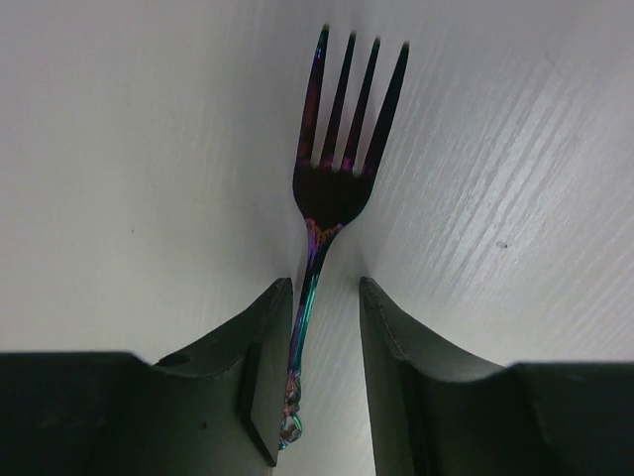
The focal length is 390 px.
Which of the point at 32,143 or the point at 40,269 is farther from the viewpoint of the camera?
the point at 40,269

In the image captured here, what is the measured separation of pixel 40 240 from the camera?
0.502 feet

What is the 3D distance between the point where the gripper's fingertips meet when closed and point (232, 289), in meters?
0.038

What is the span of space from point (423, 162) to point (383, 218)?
0.076 ft

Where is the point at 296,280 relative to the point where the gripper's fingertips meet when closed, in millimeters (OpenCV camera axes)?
(-11, -3, 1)

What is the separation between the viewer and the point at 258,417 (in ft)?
0.217

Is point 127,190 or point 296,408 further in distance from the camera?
point 296,408

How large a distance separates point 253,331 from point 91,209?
0.302 feet

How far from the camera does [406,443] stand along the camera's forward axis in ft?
0.203

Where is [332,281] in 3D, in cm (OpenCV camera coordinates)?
(0.4, 1.6, 14.8)

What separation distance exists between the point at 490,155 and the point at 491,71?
24 mm

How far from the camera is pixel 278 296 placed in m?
0.122

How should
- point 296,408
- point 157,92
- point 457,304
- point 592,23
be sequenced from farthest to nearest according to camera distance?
point 296,408 → point 457,304 → point 157,92 → point 592,23

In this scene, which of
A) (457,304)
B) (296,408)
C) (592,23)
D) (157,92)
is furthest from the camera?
(296,408)

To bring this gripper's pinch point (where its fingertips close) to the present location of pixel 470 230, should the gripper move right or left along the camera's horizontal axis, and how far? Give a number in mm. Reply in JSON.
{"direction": "right", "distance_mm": 49}

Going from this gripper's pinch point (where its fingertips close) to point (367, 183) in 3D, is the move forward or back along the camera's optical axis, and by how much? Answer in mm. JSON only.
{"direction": "back", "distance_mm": 25}

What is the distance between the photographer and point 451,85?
4.30 inches

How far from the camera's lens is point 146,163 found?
0.431 feet

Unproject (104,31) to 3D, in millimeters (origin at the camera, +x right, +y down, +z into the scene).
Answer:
(-63, -60, 111)

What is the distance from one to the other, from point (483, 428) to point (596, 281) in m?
0.132

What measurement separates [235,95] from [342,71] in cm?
3.3

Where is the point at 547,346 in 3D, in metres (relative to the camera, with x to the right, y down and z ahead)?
(0.090, 0.043, 0.154)

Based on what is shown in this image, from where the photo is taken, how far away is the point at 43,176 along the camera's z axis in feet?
0.453

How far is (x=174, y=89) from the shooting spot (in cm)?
11.8

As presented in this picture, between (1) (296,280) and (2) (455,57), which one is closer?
(2) (455,57)

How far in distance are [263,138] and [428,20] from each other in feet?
0.189

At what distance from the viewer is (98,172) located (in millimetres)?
135
